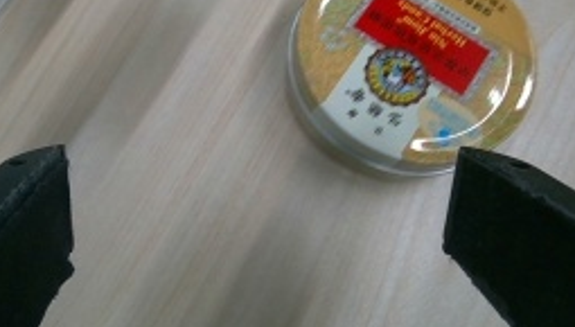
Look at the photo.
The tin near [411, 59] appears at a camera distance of 14.5 cm.
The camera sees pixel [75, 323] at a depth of 13.4 cm.
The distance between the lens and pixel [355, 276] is 15.2 cm.
